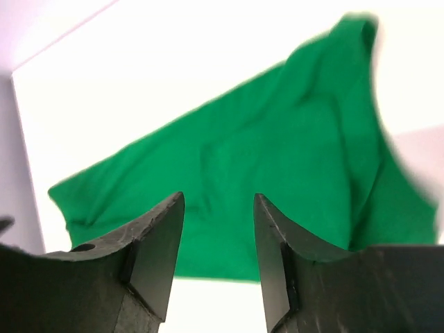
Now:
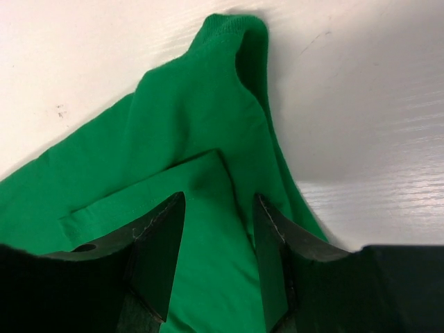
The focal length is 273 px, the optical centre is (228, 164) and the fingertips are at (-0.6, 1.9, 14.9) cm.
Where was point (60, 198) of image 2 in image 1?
[204, 136]
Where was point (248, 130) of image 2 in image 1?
[354, 84]
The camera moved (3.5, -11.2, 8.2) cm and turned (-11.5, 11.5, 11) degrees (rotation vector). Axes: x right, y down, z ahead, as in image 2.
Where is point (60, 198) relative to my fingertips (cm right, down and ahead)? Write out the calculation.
Same point in image 1: (204, 136)
Lens distortion: small
With the camera's turn undone = (204, 136) rotated by (11.5, -11.5, -11) degrees = (134, 88)
Shift in y = 88 − 198 = -110 px
Pixels from centre = 88 − 164 = -76 px
Depth = (focal length × move down − pixels from centre × move ahead) / shift = (273 × (-11.2) − (-76) × 8.2) / (-110) = (-3057.6 − (-623.2)) / (-110) = -2434.4 / (-110) = 22.1 cm
Right of the camera = (x − centre x) × depth / focal length = (60 − 228) × 22.1 / 273 = -13.6 cm
Down from the camera = (y − centre y) × depth / focal length = (198 − 164) × 22.1 / 273 = 2.8 cm
Offset = (right, down, depth) − fingertips = (-13.6, 2.8, 22.1) − (-0.6, 1.9, 14.9) = (-13.0, 0.9, 7.2) cm
If I closed now, would that point be between the fingertips? no
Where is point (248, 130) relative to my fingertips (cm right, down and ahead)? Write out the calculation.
Same point in image 1: (354, 84)
Lens distortion: small
With the camera's turn undone = (354, 84) rotated by (11.5, -11.5, -11) degrees = (278, 9)
Shift in y = 9 − 130 = -121 px
Pixels from centre = 9 − 164 = -155 px
Depth = (focal length × move down − pixels from centre × move ahead) / shift = (273 × (-11.2) − (-155) × 8.2) / (-121) = (-3057.6 − (-1271)) / (-121) = -1786.6 / (-121) = 14.8 cm
Right of the camera = (x − centre x) × depth / focal length = (248 − 228) × 14.8 / 273 = 1.1 cm
Down from the camera = (y − centre y) × depth / focal length = (130 − 164) × 14.8 / 273 = -1.8 cm
Offset = (right, down, depth) − fingertips = (1.1, -1.8, 14.8) − (-0.6, 1.9, 14.9) = (1.7, -3.7, -0.1) cm
If I closed now, would that point be between the fingertips? no
